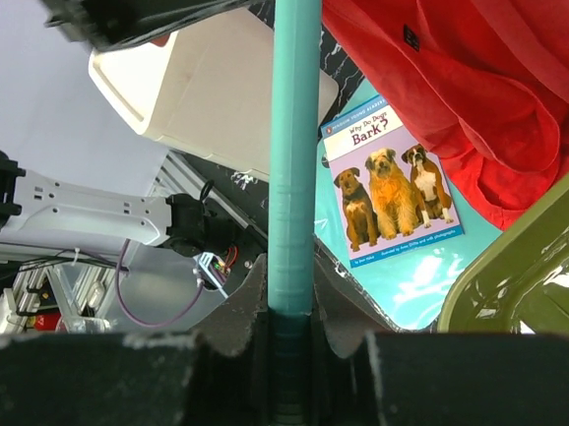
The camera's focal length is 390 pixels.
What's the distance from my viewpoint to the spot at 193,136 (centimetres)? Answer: 49.6 centimetres
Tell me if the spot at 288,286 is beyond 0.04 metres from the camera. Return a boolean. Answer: true
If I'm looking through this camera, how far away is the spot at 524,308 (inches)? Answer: 14.5 inches
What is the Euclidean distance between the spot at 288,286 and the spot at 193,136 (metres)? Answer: 0.440 metres
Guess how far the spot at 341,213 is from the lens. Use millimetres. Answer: 550 millimetres
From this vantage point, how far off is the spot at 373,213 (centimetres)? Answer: 51.6 centimetres
